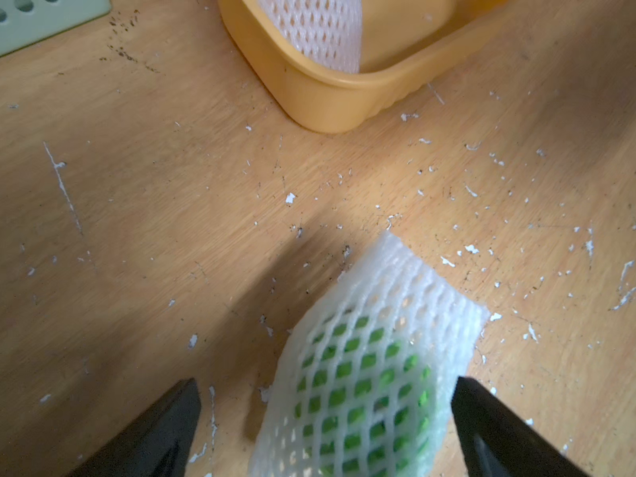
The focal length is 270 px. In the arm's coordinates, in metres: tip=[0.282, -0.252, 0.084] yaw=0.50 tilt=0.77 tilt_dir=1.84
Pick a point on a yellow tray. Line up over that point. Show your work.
Yellow tray: pixel (323, 99)
Going straight down, the gripper lands at: (295, 363)
Gap right in the picture ≈ 0.007 m
Gap up in the picture ≈ 0.140 m
Picture right, in the arm's axes = (cos(yaw), sin(yaw)) = (cos(0.50), sin(0.50)) = (0.878, 0.479)
Picture up, in the arm's axes = (-sin(yaw), cos(yaw)) = (-0.479, 0.878)
Move = gap right × picture right + gap up × picture up = 0.007 × (0.878, 0.479) + 0.140 × (-0.479, 0.878) = (-0.061, 0.126) m
Target = tip + move = (0.282, -0.252) + (-0.061, 0.126) = (0.221, -0.126) m
Length of the move = √((-0.061)² + 0.126²) = 0.140 m
Lined up to begin with (within 0.02 m)? 0.140 ≥ 0.02, so no
